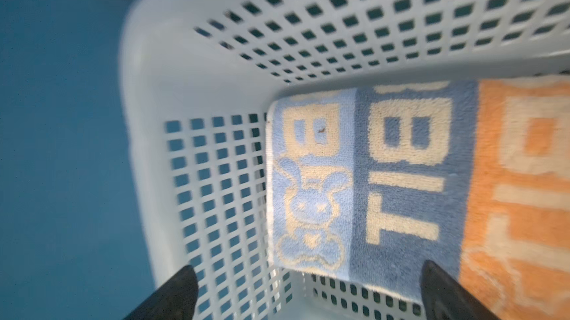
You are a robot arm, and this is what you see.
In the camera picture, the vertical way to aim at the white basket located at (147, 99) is up.
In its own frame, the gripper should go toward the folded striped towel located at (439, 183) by 7.8 centimeters to the right and 0.5 centimeters up.
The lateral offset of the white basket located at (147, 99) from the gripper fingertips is 8.9 centimeters to the left.
